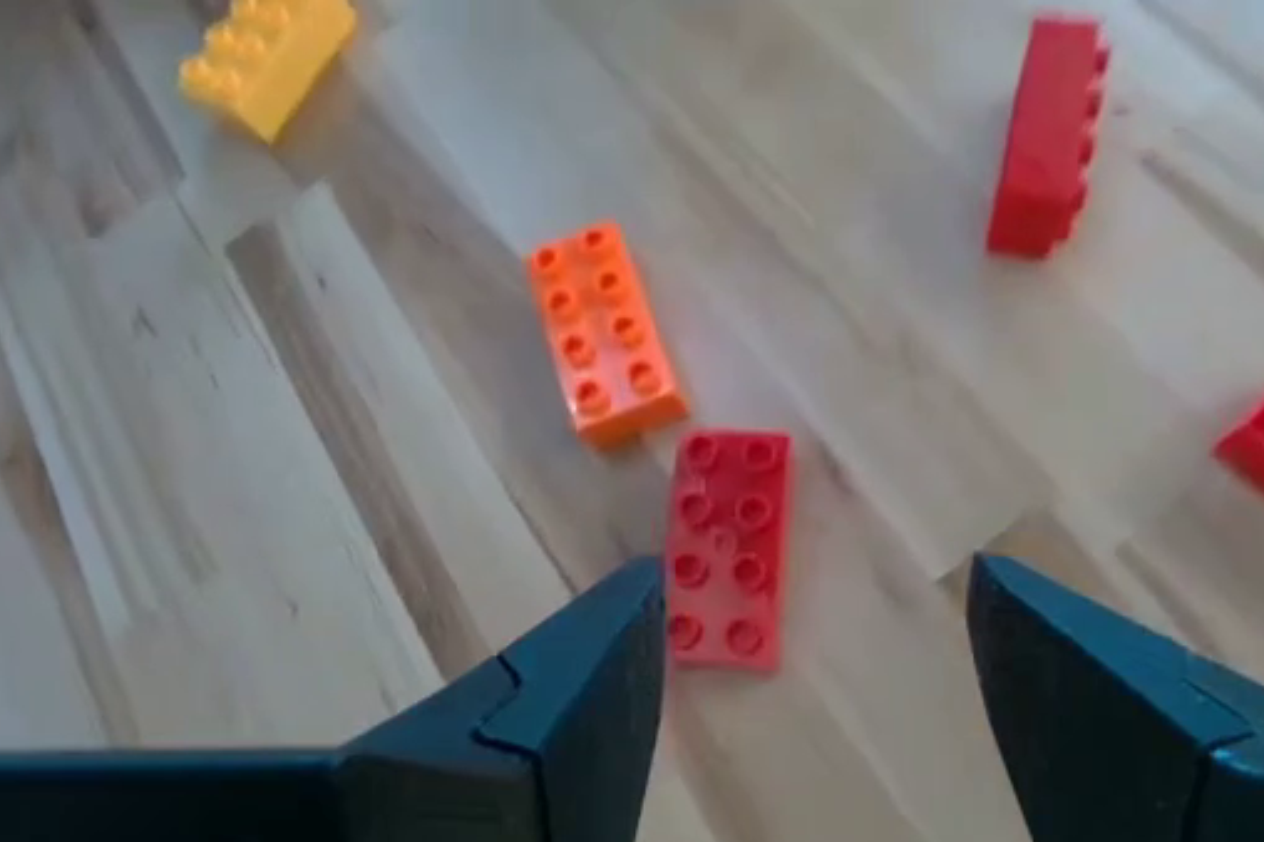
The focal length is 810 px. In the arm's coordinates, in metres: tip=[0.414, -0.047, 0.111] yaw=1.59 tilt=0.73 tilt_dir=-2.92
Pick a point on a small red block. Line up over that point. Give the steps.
Small red block: pixel (728, 547)
Where the gripper would land: (865, 666)
Gap right in the image ~ -0.034 m
Gap up in the image ~ 0.030 m
Image right, in the arm's axes = (cos(yaw), sin(yaw)) = (cos(1.59), sin(1.59)) = (-0.019, 1.000)
Image up, in the arm's axes = (-sin(yaw), cos(yaw)) = (-1.000, -0.019)
Move = gap right * image right + gap up * image up = -0.034 * (-0.019, 1.000) + 0.030 * (-1.000, -0.019) = (-0.029, -0.035) m
Target = tip + move = (0.414, -0.047) + (-0.029, -0.035) = (0.385, -0.082) m
Distance to move = sqrt((-0.029)**2 + (-0.035)**2) = 0.045 m
Already lined up (within 0.02 m)? 0.045 >= 0.02, so no
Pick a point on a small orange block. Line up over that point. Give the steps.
Small orange block: pixel (602, 334)
Where the gripper would land: (865, 666)
Gap right in the image ~ -0.072 m
Gap up in the image ~ 0.095 m
Image right, in the arm's axes = (cos(yaw), sin(yaw)) = (cos(1.59), sin(1.59)) = (-0.019, 1.000)
Image up, in the arm's axes = (-sin(yaw), cos(yaw)) = (-1.000, -0.019)
Move = gap right * image right + gap up * image up = -0.072 * (-0.019, 1.000) + 0.095 * (-1.000, -0.019) = (-0.094, -0.074) m
Target = tip + move = (0.414, -0.047) + (-0.094, -0.074) = (0.320, -0.121) m
Distance to move = sqrt((-0.094)**2 + (-0.074)**2) = 0.120 m
Already lined up (within 0.02 m)? 0.120 >= 0.02, so no
